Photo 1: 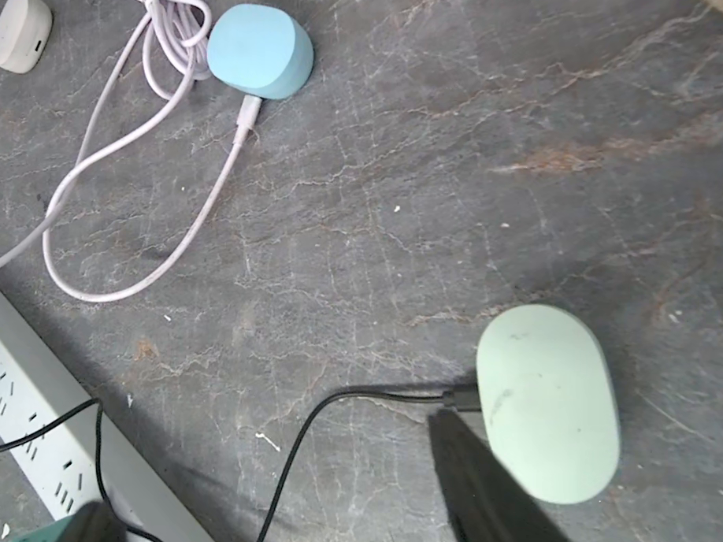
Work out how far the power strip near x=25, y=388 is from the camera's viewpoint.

323 millimeters

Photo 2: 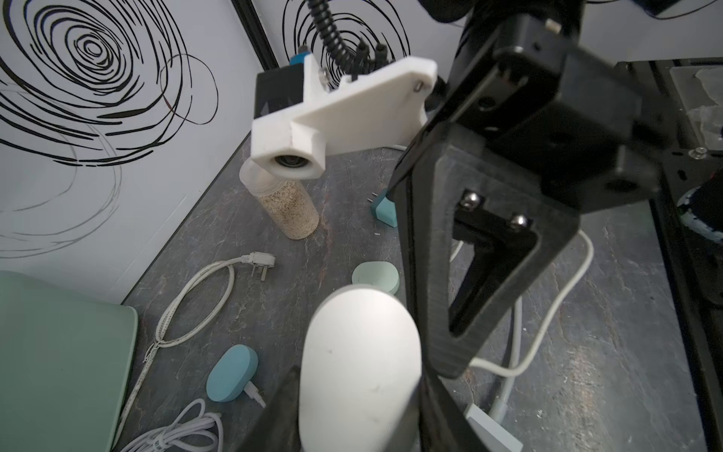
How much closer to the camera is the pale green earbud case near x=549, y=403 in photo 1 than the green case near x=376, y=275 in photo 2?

126 millimeters

